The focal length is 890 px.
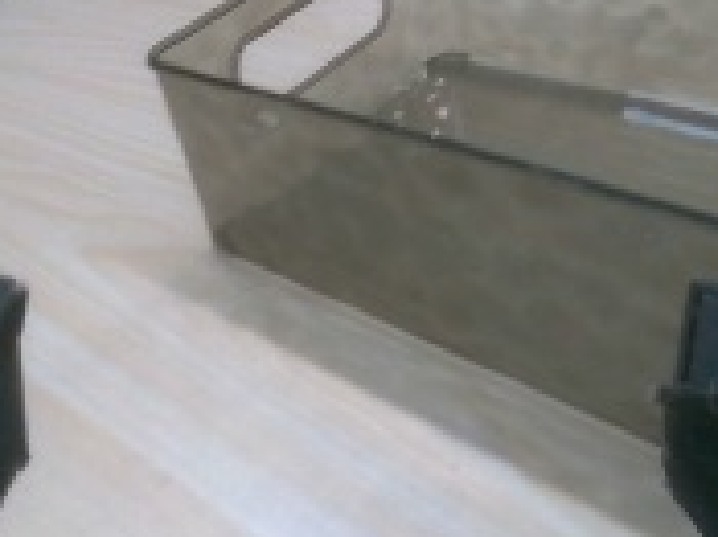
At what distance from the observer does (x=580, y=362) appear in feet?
0.752

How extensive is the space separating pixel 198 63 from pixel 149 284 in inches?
3.14

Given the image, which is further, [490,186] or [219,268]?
[219,268]

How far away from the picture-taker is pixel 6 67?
46.8 centimetres

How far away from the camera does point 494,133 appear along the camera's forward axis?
0.349 metres

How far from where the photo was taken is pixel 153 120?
1.306ft

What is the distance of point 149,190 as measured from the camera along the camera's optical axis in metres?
0.356

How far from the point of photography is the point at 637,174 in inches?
12.57

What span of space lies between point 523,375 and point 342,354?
0.179ft

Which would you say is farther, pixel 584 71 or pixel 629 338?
pixel 584 71

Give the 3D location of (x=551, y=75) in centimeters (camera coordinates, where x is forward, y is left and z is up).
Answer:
(37.3, -7.7, 7.8)

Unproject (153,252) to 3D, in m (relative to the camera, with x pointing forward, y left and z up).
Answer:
(0.324, 0.077, 0.006)

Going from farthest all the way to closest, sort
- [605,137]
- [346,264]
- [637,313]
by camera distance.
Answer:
[605,137] → [346,264] → [637,313]

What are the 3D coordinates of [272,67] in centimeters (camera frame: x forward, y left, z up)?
(41.7, 4.1, 9.5)

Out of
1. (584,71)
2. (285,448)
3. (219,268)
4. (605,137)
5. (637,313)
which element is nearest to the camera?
(637,313)

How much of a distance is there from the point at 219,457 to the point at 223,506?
0.055 ft

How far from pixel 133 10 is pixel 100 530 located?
347mm

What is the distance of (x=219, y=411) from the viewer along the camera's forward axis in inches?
10.30

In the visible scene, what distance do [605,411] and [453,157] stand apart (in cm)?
7.9

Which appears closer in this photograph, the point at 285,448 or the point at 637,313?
the point at 637,313

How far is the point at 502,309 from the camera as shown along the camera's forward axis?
0.235m

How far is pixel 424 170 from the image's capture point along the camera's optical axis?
219 millimetres
